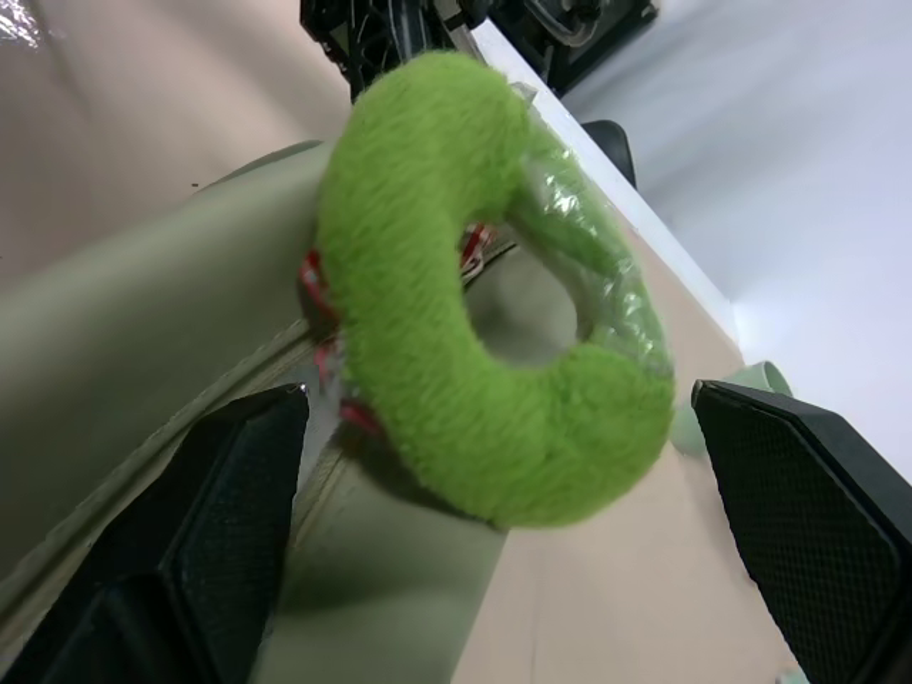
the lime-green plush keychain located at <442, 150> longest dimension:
3.0 inches
